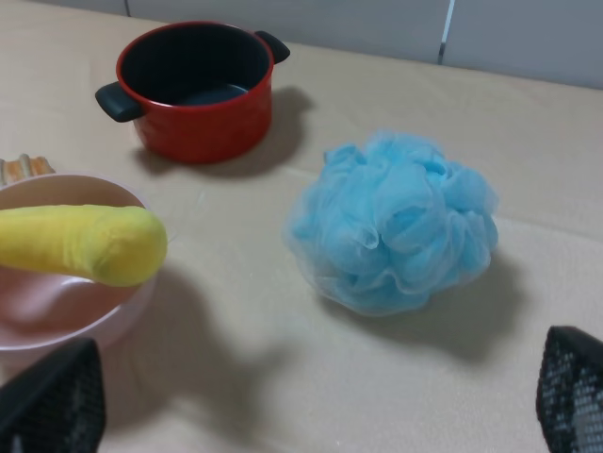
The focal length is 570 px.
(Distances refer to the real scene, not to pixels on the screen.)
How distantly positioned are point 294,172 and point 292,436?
0.829 feet

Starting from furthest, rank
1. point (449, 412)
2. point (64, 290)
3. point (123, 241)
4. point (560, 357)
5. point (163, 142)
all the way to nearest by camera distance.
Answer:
point (163, 142) > point (64, 290) > point (449, 412) > point (123, 241) > point (560, 357)

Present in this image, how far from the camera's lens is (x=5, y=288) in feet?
1.420

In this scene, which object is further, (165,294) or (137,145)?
(137,145)

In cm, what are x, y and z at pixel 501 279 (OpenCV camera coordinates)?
(16.0, 4.3, 46.7)

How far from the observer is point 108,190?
1.424 ft

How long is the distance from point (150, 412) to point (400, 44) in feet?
1.628

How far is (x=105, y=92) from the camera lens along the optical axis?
516 millimetres

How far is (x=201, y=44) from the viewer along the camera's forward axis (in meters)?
0.598

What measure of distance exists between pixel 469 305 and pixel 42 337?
31.9cm

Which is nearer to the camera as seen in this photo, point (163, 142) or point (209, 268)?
point (209, 268)

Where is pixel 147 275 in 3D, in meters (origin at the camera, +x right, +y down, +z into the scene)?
(-0.086, 0.026, 0.318)

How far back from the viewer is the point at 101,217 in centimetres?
31.0

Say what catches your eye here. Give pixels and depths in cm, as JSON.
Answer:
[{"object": "bowl", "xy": [47, 311], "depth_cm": 43.4}]

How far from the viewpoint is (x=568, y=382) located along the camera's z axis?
107 mm

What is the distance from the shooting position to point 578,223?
20.04 inches

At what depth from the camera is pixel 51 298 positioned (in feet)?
1.450

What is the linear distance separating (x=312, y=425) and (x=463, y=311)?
14.8cm
